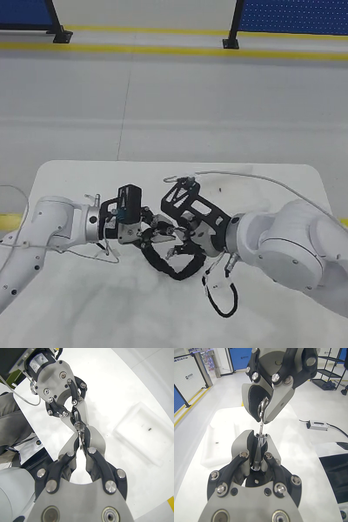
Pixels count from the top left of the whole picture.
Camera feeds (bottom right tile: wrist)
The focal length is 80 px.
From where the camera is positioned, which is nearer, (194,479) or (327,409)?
(194,479)

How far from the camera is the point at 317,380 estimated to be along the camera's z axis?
8.552 ft

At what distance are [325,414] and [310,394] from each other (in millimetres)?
839

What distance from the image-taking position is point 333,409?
1650mm

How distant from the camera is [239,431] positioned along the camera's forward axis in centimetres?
46.6

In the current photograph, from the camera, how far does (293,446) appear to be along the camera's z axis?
1.283ft

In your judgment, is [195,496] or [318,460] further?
[318,460]

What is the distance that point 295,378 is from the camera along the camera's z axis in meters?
0.085

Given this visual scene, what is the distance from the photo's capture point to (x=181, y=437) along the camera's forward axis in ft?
4.206

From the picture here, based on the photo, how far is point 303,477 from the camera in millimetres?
304

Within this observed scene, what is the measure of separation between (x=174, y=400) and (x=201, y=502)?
268.2 centimetres

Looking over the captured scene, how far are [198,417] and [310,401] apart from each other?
2621 mm

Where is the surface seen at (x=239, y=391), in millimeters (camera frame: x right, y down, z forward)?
(-676, -1404, 2467)

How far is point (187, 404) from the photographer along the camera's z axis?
6.690 feet

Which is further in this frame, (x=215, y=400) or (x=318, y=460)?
(x=215, y=400)

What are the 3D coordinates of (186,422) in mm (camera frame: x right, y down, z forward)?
(-1714, -305, 1594)

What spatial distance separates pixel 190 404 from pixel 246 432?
304.8 centimetres
